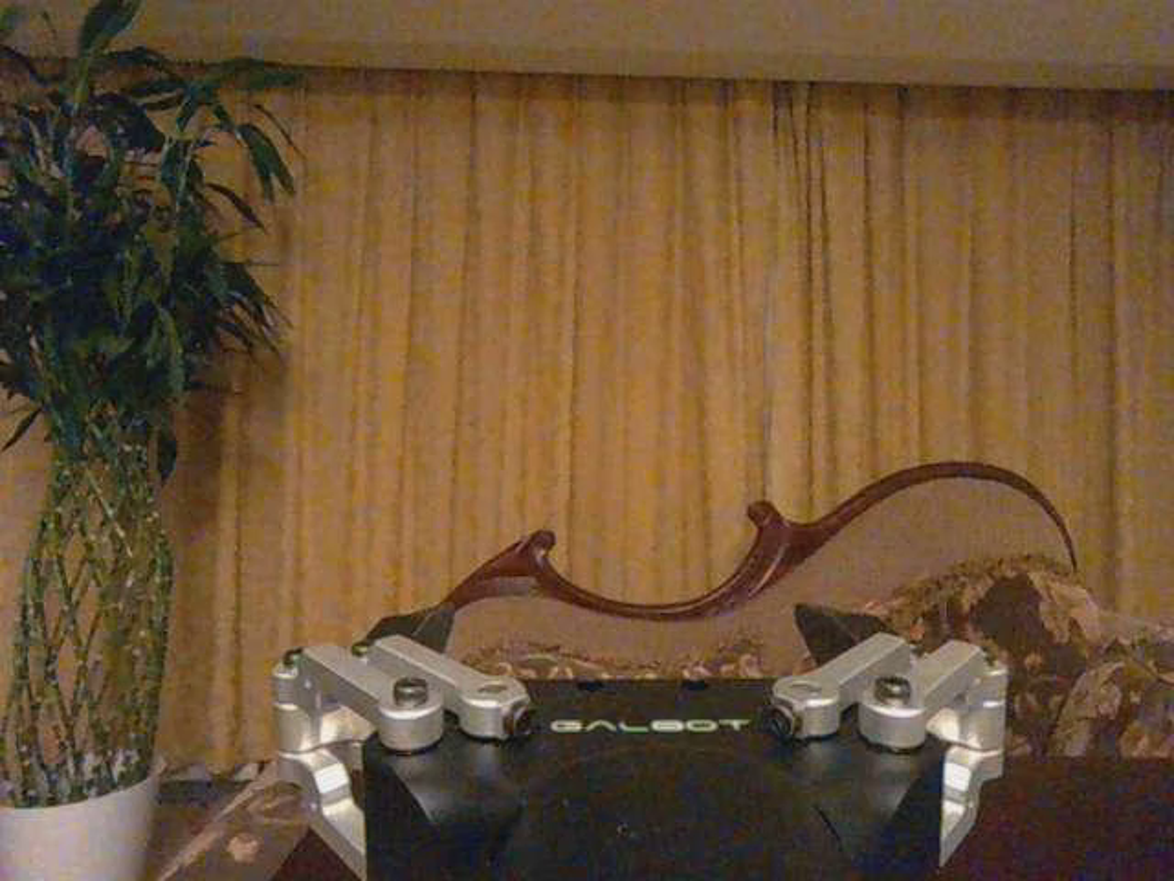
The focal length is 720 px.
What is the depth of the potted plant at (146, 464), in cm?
167.1
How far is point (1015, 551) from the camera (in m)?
1.777
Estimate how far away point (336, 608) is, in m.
2.328
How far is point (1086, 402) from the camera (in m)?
2.406
